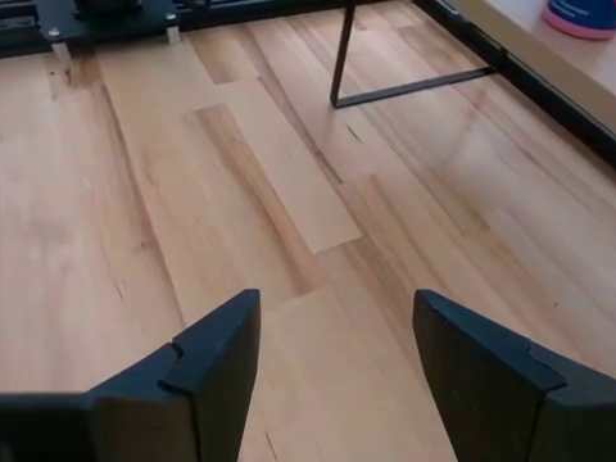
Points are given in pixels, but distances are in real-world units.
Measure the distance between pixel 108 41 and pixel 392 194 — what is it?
317 mm

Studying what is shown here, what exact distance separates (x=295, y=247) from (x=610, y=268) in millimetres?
231

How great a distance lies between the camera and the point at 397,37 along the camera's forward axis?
0.48 metres

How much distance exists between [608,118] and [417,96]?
0.824 feet

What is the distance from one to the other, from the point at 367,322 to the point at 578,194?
228mm

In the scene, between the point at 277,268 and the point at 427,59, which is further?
the point at 427,59

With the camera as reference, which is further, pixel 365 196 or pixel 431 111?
pixel 431 111

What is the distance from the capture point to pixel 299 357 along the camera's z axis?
0.24m

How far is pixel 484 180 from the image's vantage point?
13.74 inches

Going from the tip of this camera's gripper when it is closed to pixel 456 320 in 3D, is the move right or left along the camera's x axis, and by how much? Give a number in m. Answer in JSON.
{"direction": "right", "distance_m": 0.021}

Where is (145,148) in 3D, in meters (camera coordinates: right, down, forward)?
(-0.130, -0.066, 0.332)

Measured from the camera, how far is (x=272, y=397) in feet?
0.75

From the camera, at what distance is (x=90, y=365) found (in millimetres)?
227

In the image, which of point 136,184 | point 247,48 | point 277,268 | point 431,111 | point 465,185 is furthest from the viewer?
point 247,48

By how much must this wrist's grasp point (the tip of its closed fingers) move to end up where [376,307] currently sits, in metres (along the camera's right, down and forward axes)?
(0.035, 0.030, 0.158)

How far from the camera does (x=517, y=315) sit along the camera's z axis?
0.28m

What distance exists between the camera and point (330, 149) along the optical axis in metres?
0.35

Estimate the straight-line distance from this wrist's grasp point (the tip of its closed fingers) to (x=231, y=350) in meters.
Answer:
0.04

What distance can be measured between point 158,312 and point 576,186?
348 mm

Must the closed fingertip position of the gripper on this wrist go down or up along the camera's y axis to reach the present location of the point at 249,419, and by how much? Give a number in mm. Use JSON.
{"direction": "down", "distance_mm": 81}

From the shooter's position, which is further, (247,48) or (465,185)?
(247,48)

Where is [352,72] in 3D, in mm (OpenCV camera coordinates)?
(45, -161, 426)

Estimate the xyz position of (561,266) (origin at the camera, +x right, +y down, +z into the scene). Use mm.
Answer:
(184, 26, 303)

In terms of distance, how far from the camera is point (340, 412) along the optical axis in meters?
0.23

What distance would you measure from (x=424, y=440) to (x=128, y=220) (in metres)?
0.23

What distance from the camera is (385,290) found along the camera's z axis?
276 millimetres

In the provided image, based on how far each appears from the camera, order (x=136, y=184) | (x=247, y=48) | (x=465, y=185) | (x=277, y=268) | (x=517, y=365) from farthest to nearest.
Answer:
(x=247, y=48)
(x=465, y=185)
(x=136, y=184)
(x=277, y=268)
(x=517, y=365)
